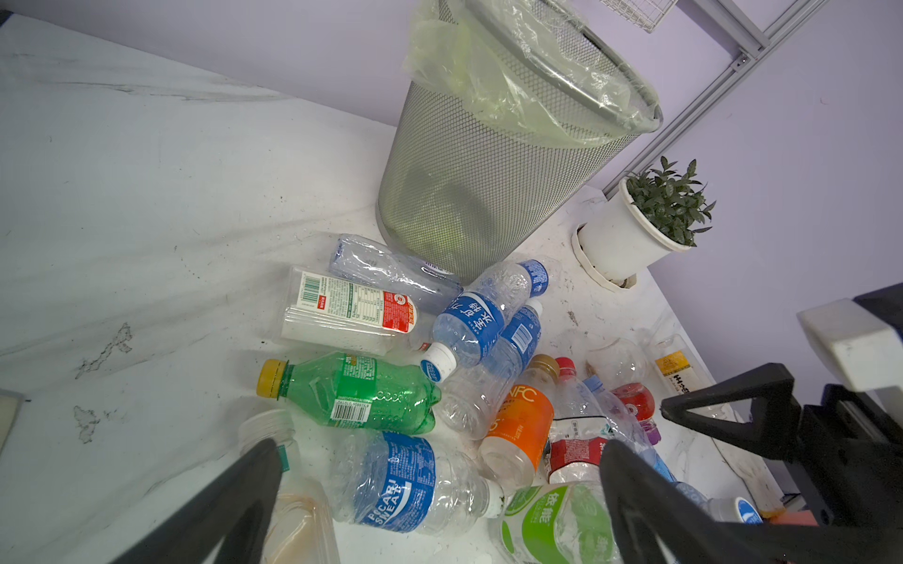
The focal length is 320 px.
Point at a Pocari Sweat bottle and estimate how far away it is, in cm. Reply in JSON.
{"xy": [474, 318], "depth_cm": 31.8}
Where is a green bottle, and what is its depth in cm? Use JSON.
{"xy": [352, 390], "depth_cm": 27.3}
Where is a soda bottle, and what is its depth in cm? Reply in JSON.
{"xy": [402, 486], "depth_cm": 24.8}
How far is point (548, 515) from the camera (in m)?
0.270
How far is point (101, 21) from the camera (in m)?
0.427
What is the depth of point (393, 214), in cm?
41.9
